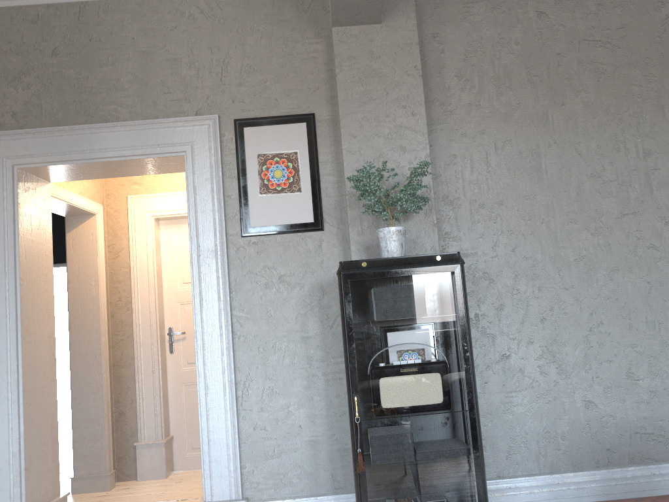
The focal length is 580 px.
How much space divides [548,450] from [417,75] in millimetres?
2141

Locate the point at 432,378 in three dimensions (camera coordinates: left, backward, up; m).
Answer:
(-0.32, -2.54, -0.56)

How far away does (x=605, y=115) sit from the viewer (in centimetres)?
332

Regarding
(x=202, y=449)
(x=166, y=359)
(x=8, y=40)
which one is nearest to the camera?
(x=202, y=449)

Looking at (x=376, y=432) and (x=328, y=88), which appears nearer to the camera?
(x=376, y=432)

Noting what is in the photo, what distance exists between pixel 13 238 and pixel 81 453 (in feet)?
7.20

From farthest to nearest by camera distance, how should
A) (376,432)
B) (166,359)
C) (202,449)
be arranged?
(166,359)
(202,449)
(376,432)

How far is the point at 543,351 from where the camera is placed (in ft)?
10.4

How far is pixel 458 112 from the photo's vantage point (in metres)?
3.31

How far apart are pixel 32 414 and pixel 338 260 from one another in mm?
1888

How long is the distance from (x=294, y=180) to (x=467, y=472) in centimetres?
175

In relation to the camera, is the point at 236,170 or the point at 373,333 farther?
the point at 236,170

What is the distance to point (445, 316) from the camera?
8.43 feet

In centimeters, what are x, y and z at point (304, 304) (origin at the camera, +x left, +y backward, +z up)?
(30, -318, -29)

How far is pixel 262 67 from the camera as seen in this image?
3.32 meters

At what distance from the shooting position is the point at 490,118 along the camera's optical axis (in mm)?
3312

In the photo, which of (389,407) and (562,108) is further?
(562,108)

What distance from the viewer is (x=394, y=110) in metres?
3.10

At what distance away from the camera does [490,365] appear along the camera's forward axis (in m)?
3.16

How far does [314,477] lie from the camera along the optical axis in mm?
3086

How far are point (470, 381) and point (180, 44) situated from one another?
96.3 inches

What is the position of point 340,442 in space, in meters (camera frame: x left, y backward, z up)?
(0.10, -3.11, -1.03)

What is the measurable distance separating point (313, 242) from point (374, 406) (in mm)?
1058
